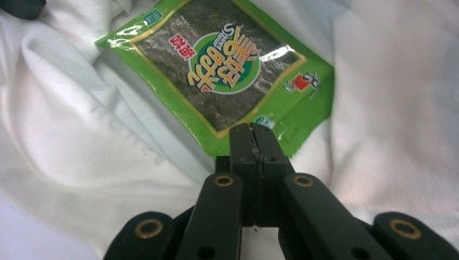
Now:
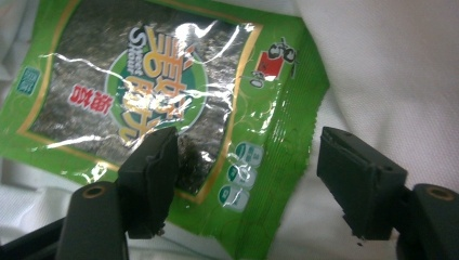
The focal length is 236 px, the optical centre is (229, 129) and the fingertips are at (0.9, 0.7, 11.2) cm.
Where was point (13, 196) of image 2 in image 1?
[95, 78]
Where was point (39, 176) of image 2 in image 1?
[111, 77]
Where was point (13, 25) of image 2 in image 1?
out of view
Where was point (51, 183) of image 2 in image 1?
[117, 85]
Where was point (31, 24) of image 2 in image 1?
out of view
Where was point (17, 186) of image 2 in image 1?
[98, 73]
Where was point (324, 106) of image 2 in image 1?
[318, 130]
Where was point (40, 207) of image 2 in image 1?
[108, 95]
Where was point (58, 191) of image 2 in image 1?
[120, 93]
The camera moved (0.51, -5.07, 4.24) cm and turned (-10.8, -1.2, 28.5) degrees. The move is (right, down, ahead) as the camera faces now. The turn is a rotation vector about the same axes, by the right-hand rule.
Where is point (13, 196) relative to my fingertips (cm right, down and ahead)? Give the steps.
Match in image 1: (95, 78)
Lens distortion: small
Without the rotation = (95, 78) rotated by (10.8, 1.2, -28.5) degrees = (78, 104)
Disparity in y = 104 − 196 = -92 px
Pixels from centre = 104 − 129 = -25 px
Depth = (focal length × move down − pixels from centre × move ahead) ÷ disparity = (236 × (-5.07) − (-25) × 4.24) ÷ (-92) = (-1196.52 − (-106)) ÷ (-92) = -1090.52 ÷ (-92) = 11.9 cm
Right of the camera = (x − centre x) × depth ÷ focal length = (13 − 229) × 11.9 ÷ 236 = -10.9 cm
Down from the camera = (y − centre y) × depth ÷ focal length = (196 − 129) × 11.9 ÷ 236 = 3.4 cm
From the fingertips = (right, down, depth) − fingertips = (-10.9, 3.4, 11.9) − (0.9, 0.7, 11.2) = (-11.8, 2.7, 0.7) cm
If I closed now, would that point be between the fingertips? no
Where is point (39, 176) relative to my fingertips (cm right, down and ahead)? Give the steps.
Match in image 1: (111, 77)
Lens distortion: small
Without the rotation = (111, 77) rotated by (10.8, 1.2, -28.5) degrees = (91, 96)
Disparity in y = 96 − 176 = -80 px
Pixels from centre = 96 − 129 = -33 px
Depth = (focal length × move down − pixels from centre × move ahead) ÷ disparity = (236 × (-5.07) − (-33) × 4.24) ÷ (-80) = (-1196.52 − (-139.92)) ÷ (-80) = -1056.6 ÷ (-80) = 13.2 cm
Right of the camera = (x − centre x) × depth ÷ focal length = (39 − 229) × 13.2 ÷ 236 = -10.6 cm
Down from the camera = (y − centre y) × depth ÷ focal length = (176 − 129) × 13.2 ÷ 236 = 2.6 cm
From the fingertips = (right, down, depth) − fingertips = (-10.6, 2.6, 13.2) − (0.9, 0.7, 11.2) = (-11.5, 1.9, 2.0) cm
If I closed now, would that point be between the fingertips? no
